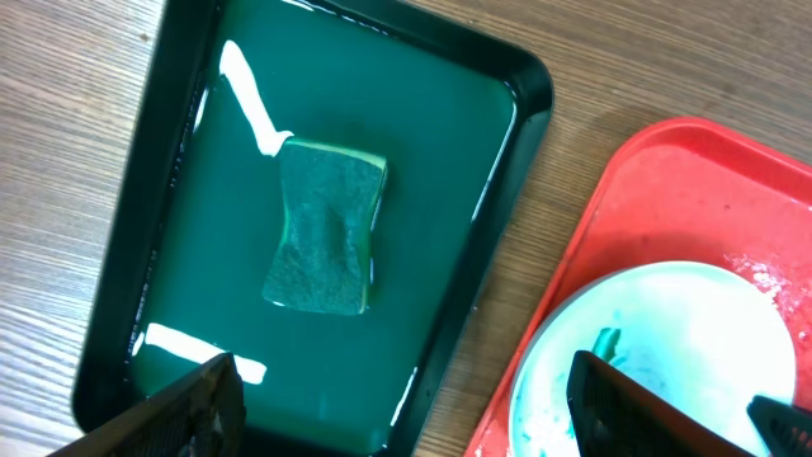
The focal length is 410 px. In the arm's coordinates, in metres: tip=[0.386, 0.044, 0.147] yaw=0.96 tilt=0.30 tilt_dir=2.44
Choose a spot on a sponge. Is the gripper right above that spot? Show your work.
Sponge: pixel (327, 227)
Spot straight below the gripper: (398, 244)
Gap right in the image ≈ -0.038 m
Gap up in the image ≈ 0.014 m
Image right, in the arm's axes = (cos(yaw), sin(yaw)) = (cos(0.96), sin(0.96)) = (0.574, 0.819)
Image up, in the arm's axes = (-sin(yaw), cos(yaw)) = (-0.819, 0.574)
Move = gap right × image right + gap up × image up = -0.038 × (0.574, 0.819) + 0.014 × (-0.819, 0.574) = (-0.033, -0.023) m
Goal = tip + move = (0.386, 0.044) + (-0.033, -0.023) = (0.353, 0.021) m
Length of the move = √((-0.033)² + (-0.023)²) = 0.040 m
Lined up (within 0.02 m)? 0.040 ≥ 0.02, so no
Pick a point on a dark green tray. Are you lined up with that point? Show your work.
Dark green tray: pixel (432, 151)
Spot straight below the gripper: (398, 244)
Gap right in the image ≈ 0.019 m
Gap up in the image ≈ 0.056 m
Image right, in the arm's axes = (cos(yaw), sin(yaw)) = (cos(0.96), sin(0.96)) = (0.574, 0.819)
Image up, in the arm's axes = (-sin(yaw), cos(yaw)) = (-0.819, 0.574)
Move = gap right × image right + gap up × image up = 0.019 × (0.574, 0.819) + 0.056 × (-0.819, 0.574) = (-0.035, 0.048) m
Goal = tip + move = (0.386, 0.044) + (-0.035, 0.048) = (0.351, 0.092) m
Length of the move = √((-0.035)² + 0.048²) = 0.059 m
Lined up (within 0.02 m)? 0.059 ≥ 0.02, so no
